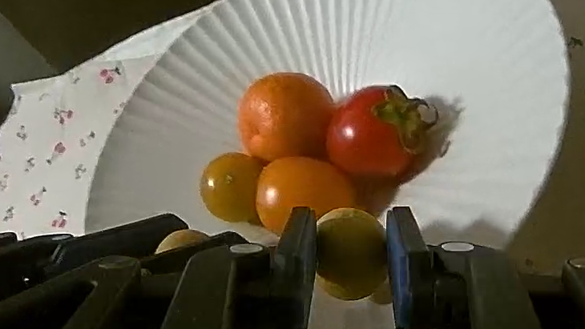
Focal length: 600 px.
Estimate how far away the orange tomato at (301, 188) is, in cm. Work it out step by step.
Physical span ≈ 3.4 cm
Edge pixels: (256, 205), (342, 173)
Span in the image = sqrt((342 - 256)^2 + (205 - 173)^2) = 92 px
Distance from the camera = focal length * physical span / span in the image = 600 * 3.4 / 92 = 22.2 cm
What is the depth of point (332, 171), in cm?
21.6
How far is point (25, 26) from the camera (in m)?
0.399
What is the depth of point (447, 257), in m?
0.106
